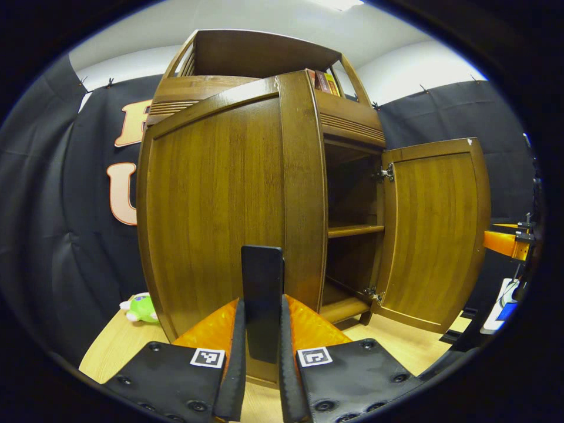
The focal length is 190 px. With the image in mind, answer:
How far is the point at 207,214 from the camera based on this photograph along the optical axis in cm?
15.4

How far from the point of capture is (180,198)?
6.51 inches

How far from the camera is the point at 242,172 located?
0.142m

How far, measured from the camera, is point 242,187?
143 mm

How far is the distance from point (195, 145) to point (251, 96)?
0.249 feet

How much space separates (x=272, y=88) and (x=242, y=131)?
0.051 meters

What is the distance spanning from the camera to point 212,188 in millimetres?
152

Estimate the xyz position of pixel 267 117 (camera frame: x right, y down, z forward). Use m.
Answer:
(-0.010, -0.084, 0.130)

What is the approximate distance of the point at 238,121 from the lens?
0.140 metres

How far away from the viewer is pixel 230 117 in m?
0.142

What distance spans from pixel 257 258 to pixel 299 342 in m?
0.062

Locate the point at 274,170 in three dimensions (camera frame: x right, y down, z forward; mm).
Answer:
(-5, -34, 131)

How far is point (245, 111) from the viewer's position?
0.446ft

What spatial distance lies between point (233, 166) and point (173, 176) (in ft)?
0.249
